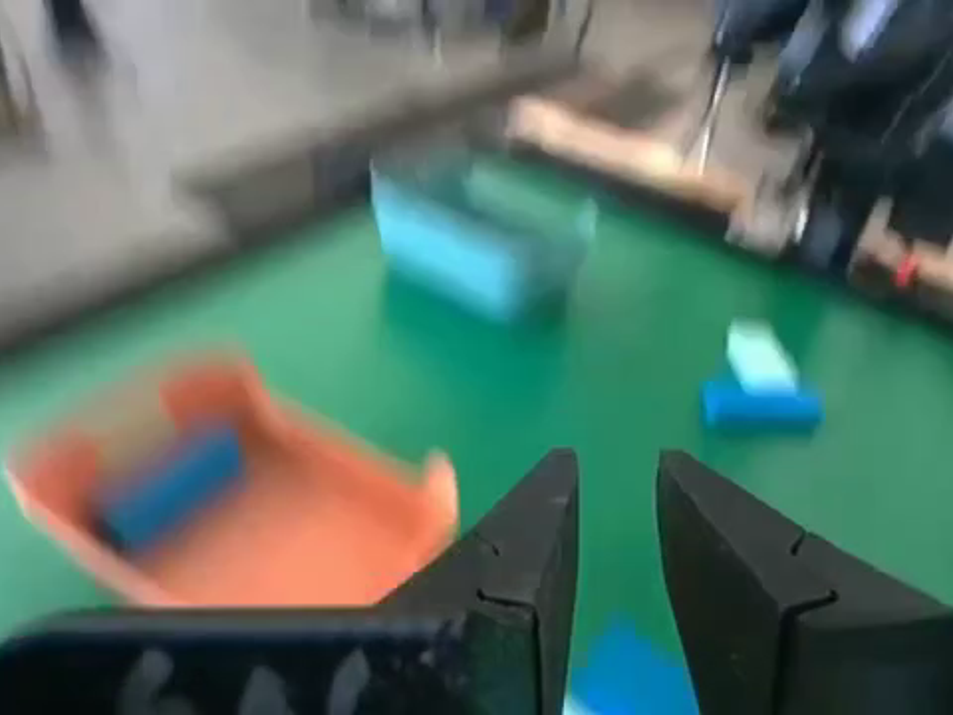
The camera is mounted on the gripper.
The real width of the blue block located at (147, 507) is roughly 0.025 meters.
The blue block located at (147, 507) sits 0.265 meters from the camera.
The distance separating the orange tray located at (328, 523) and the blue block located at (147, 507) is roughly 0.074 meters.
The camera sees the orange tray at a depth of 0.301 meters.
